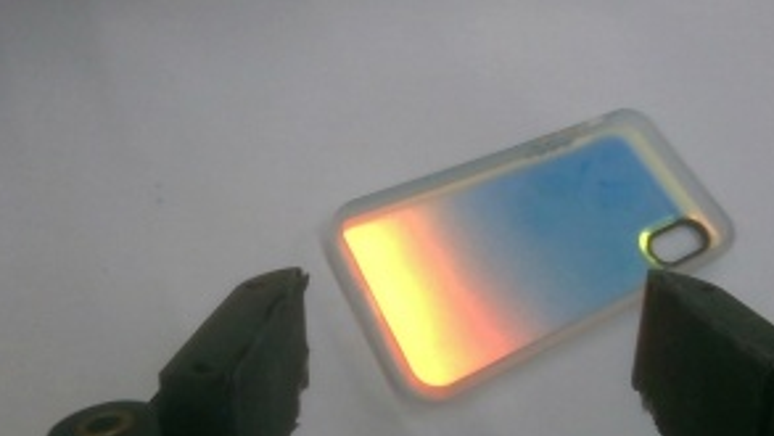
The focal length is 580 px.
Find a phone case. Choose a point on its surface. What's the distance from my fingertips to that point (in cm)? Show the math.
Where the fingertips would meet: pixel (467, 302), depth ~ 11.2 cm
Phone case: pixel (495, 252), depth ~ 21.9 cm
Ahead = object depth - fingertip depth = 21.9 - 11.2 = 10.7 cm
Right of the fingertips ~ 1.9 cm
Down from the fingertips ~ -1.3 cm
Distance = sqrt(ahead**2 + right**2 + down**2) = sqrt(10.7**2 + 1.9**2 + (-1.3)**2) = 10.9 cm
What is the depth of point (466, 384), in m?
0.193
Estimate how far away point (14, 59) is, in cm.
21.2
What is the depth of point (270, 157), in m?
0.217
